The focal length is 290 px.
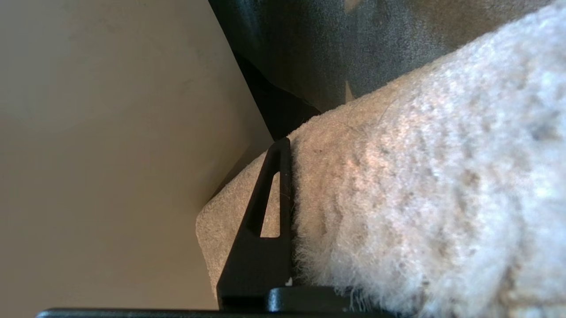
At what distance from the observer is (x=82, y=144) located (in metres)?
0.169

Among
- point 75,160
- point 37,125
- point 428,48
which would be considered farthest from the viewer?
point 428,48

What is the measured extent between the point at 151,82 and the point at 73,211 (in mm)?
101

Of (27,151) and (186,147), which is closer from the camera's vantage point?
(27,151)

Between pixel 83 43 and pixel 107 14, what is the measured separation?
0.019m

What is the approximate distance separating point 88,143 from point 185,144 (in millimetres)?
63

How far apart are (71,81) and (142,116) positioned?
0.140 ft

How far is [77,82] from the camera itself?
0.495ft

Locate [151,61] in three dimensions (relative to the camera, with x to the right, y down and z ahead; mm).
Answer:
(-79, -61, 169)

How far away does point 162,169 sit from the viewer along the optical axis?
0.217 m

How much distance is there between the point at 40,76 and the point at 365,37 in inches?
10.34

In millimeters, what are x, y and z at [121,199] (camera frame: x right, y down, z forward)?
(-118, 26, 207)

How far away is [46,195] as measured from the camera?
17.2cm

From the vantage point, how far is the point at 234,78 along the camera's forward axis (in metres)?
0.217

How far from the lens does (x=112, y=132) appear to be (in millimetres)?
178

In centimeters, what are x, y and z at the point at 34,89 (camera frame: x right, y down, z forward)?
(-12.3, -3.7, 14.1)

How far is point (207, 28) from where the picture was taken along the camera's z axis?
18.0 centimetres

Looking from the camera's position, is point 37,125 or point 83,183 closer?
point 37,125

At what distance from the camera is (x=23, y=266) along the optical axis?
18.7cm

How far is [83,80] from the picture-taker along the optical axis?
152 mm

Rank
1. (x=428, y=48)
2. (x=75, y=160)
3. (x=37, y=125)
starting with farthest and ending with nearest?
1. (x=428, y=48)
2. (x=75, y=160)
3. (x=37, y=125)

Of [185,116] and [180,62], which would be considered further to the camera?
[185,116]

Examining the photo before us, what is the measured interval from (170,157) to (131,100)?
0.054 metres
